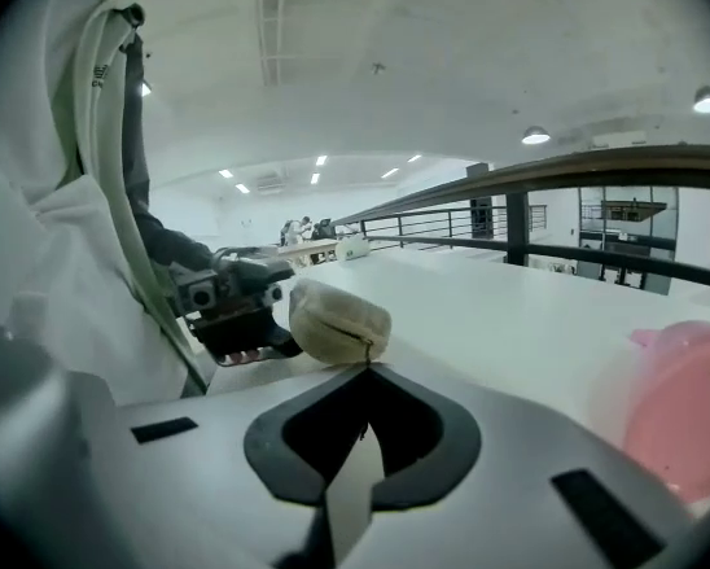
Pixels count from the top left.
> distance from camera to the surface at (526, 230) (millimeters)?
437
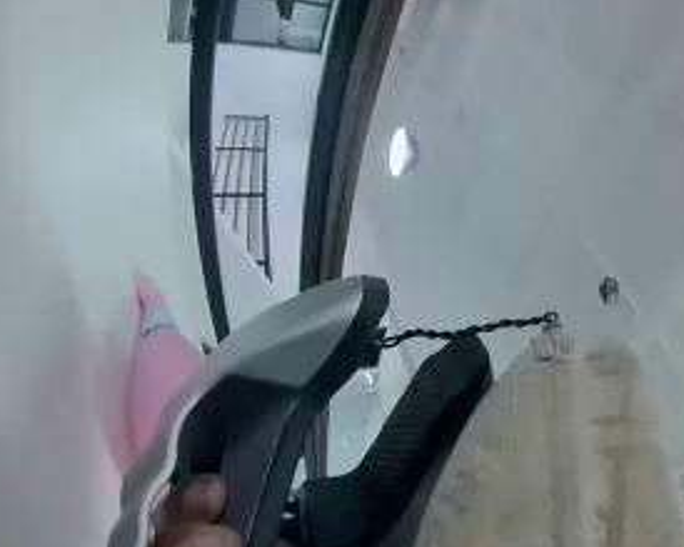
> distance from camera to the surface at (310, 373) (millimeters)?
110
